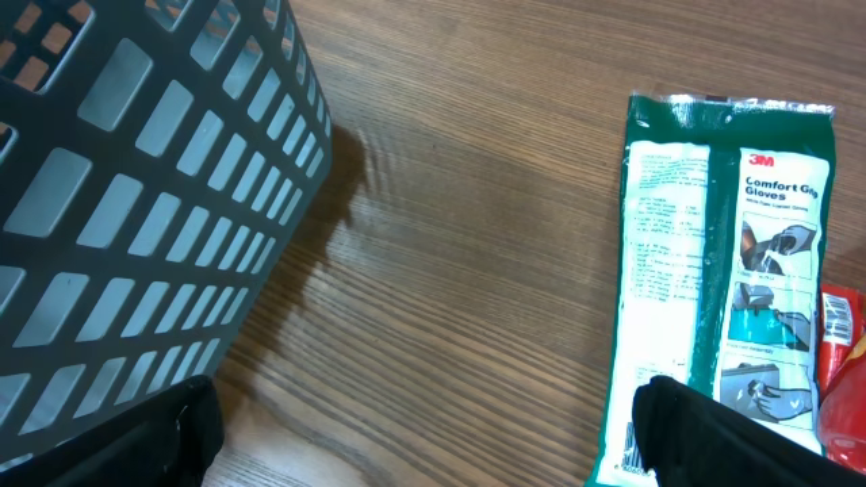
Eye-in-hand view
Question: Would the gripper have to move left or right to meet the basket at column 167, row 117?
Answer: Left.

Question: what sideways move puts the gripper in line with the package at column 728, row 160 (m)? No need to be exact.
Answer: 0.20 metres to the right.

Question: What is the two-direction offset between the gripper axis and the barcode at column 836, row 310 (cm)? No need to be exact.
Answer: 26 centimetres to the right, 9 centimetres down.

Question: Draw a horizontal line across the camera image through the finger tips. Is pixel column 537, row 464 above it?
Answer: No.

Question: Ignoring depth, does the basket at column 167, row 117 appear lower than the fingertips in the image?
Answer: No.

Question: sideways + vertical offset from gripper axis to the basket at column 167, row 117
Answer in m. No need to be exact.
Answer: 0.09 metres to the left, 0.05 metres up.

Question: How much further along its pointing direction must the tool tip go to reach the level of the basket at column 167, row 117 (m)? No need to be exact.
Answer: ~0.08 metres.

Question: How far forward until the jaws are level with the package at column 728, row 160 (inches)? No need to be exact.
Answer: ~9 inches.

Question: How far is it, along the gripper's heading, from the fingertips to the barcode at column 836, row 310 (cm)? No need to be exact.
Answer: ~17 centimetres.

